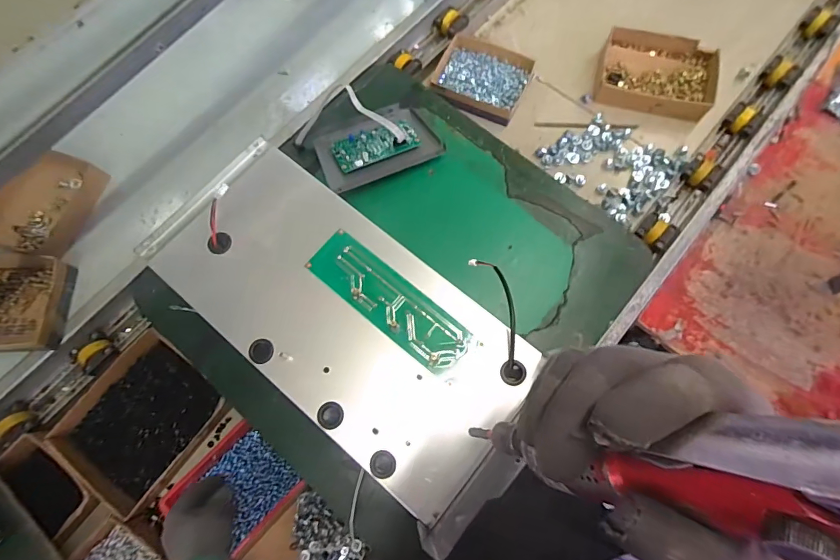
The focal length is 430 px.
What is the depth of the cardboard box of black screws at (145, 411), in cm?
64.1
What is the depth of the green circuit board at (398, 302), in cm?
46.3
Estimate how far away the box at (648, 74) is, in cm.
84.8
